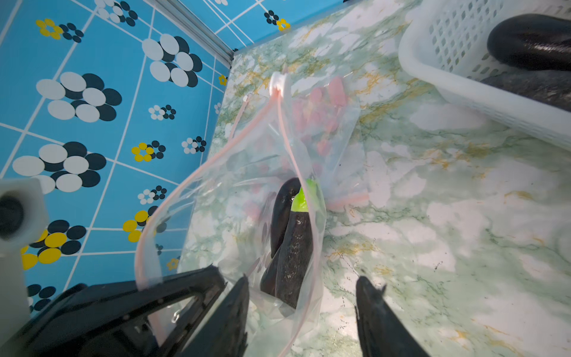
Prompt: What's the remaining forward stroke to the eggplant located at (528,40)? Roughly is fine. Write numbers in words.
Response: seven inches

Prompt: What's the remaining forward stroke to the white perforated basket located at (443,48)? Roughly is fine. Write numbers in words.
Response: eight inches

Prompt: What planar nudge makes the fingers point straight at the eggplant located at (528,40)? Roughly is fine. Write numbers in words.
Response: right: nine inches, up: four inches

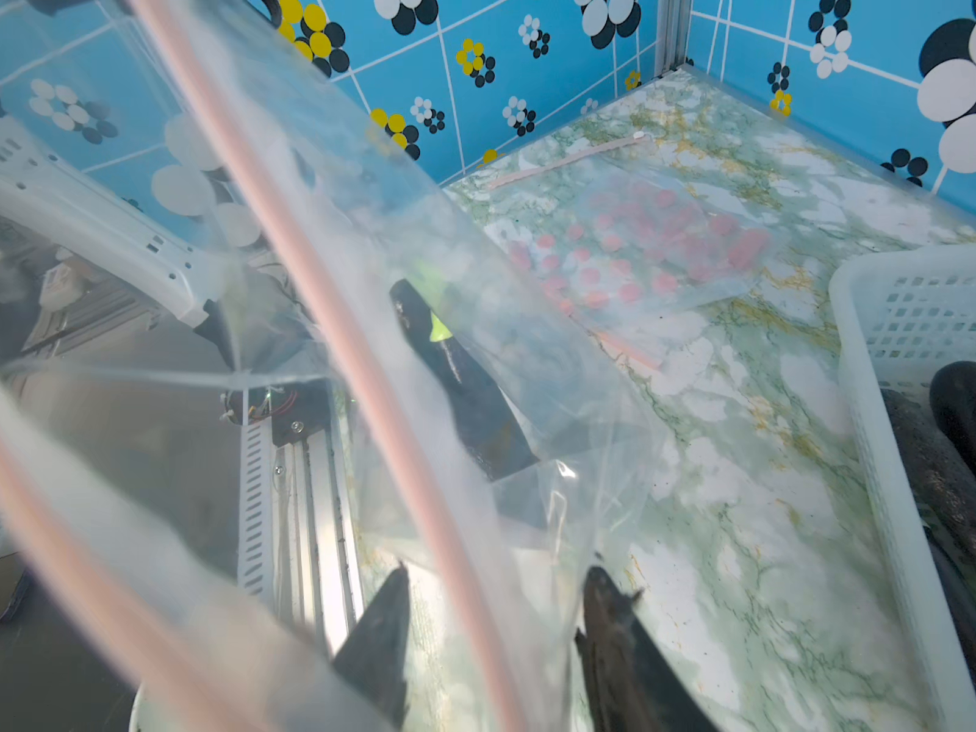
Prompt: What's the remaining forward stroke to the dark eggplant located at (943,484)? Roughly is fine. Write numbers in words.
Response: six inches

Prompt: What's the remaining forward stroke to the basket located at (935,306)? Roughly is fine. Write numbers in words.
Response: ten inches

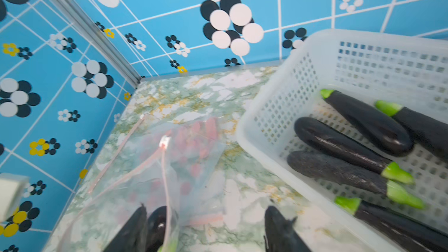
Prompt: What's the remaining forward stroke to the eggplant located at (381,129)? Roughly is fine. Write numbers in words.
Response: seven inches

Prompt: What's the remaining forward stroke to the white basket located at (416,72)? Roughly is fine. Write numbers in words.
Response: nine inches

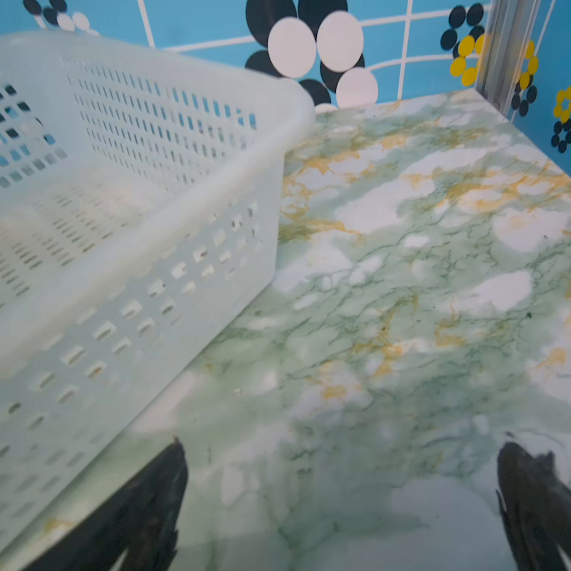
Prompt: What's the remaining forward stroke to the white basket located at (70,181)? Roughly is fine. Write numbers in words.
Response: ten inches

